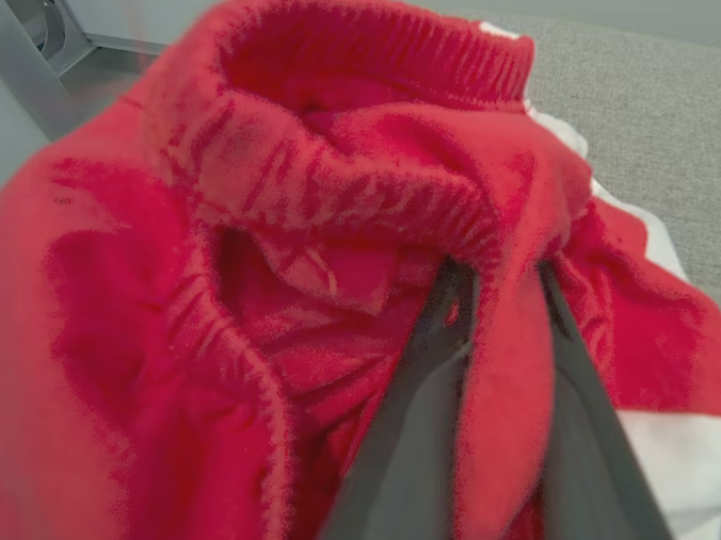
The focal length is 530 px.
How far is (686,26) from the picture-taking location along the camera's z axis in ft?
1.544

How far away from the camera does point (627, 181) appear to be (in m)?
0.185

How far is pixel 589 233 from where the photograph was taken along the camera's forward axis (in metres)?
0.106

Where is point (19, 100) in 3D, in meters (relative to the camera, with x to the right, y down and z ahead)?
(-0.346, -0.177, 0.599)

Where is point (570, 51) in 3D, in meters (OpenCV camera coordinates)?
(0.105, -0.112, 0.242)

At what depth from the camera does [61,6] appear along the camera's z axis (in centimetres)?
81.0

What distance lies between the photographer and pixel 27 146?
62.7 cm

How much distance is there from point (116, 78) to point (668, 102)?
86.5cm

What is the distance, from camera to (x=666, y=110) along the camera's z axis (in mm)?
206

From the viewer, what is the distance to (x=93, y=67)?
0.882 meters

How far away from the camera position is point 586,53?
0.239m
